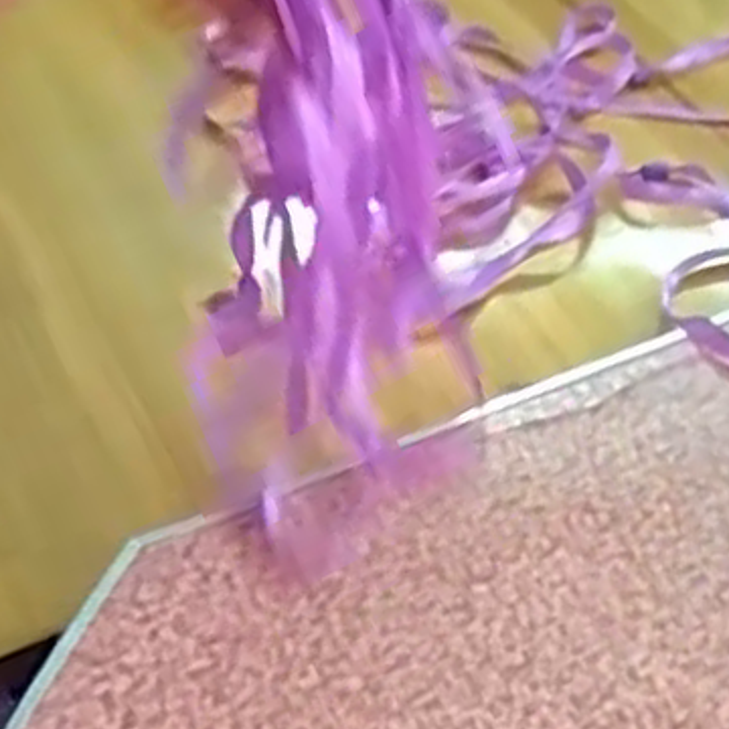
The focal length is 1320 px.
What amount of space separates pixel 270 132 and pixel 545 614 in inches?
8.18

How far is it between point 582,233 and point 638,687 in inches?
11.44

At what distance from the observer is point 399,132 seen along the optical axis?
0.534m

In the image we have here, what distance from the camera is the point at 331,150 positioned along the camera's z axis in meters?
0.523

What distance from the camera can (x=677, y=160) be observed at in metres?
0.691

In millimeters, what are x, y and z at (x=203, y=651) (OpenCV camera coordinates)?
(-55, 100, 470)

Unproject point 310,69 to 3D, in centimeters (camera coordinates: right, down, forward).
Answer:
(-1.9, -11.0, 50.4)

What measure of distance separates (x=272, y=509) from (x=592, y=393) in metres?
0.140

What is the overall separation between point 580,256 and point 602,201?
0.034 meters

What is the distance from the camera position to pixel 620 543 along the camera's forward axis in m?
0.487

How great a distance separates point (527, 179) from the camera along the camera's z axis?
0.695 meters

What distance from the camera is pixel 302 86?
1.658ft

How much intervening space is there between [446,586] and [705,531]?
0.100 meters

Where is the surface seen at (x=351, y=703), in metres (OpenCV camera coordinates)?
(-0.004, 0.114, 0.448)

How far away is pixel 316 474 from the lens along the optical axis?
1.723ft

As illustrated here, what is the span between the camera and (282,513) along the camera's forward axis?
51.2 cm

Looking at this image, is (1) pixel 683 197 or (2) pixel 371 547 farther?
(1) pixel 683 197

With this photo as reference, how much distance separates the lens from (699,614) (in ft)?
1.512

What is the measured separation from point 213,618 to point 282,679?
3.8 centimetres
